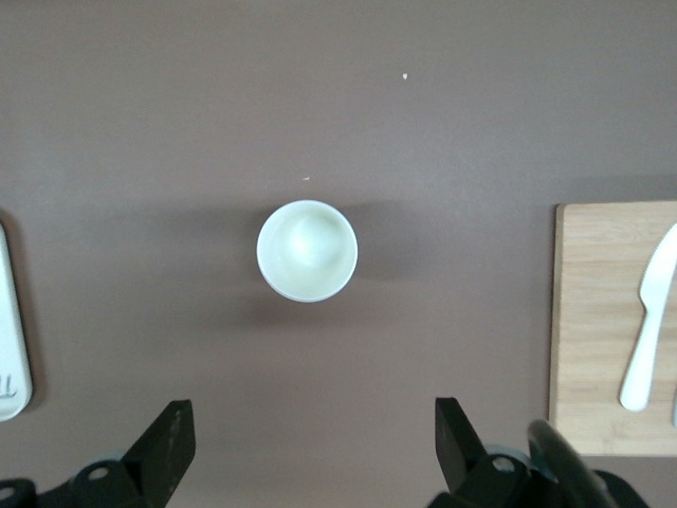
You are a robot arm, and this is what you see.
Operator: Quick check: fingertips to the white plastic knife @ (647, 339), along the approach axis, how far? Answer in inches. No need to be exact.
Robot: 8 in
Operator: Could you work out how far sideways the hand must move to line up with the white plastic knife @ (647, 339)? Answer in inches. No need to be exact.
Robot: right: 11 in
